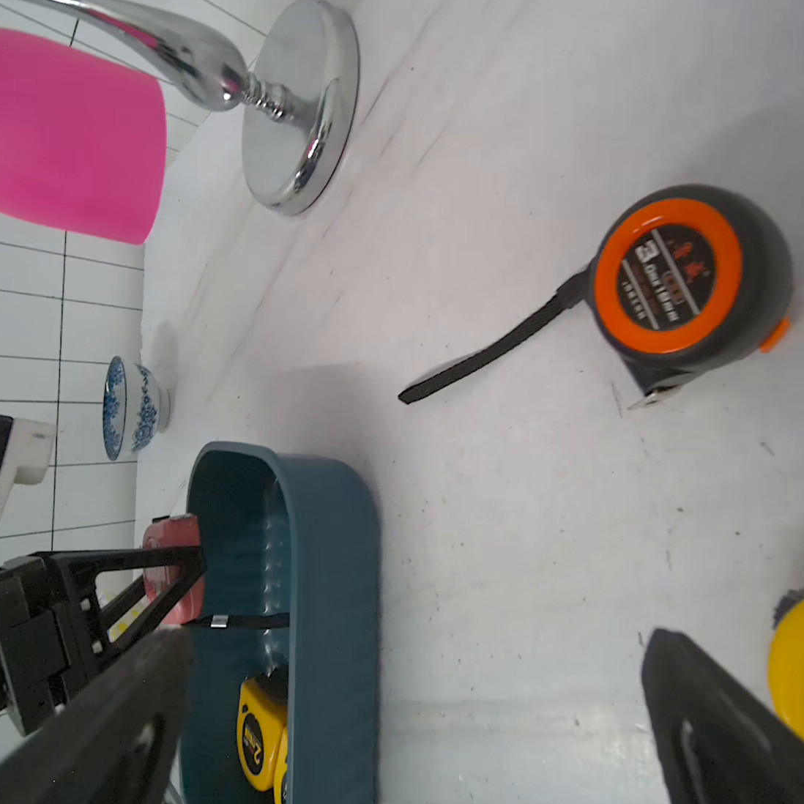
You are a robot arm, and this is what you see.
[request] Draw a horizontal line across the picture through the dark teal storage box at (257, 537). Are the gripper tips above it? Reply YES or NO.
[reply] NO
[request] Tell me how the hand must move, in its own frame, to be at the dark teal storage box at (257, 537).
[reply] 12.7 centimeters to the left, then 19.0 centimeters down, then 23.1 centimeters forward
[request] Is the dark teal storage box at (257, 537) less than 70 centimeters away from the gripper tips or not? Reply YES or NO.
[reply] YES
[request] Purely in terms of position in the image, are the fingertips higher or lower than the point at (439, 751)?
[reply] higher
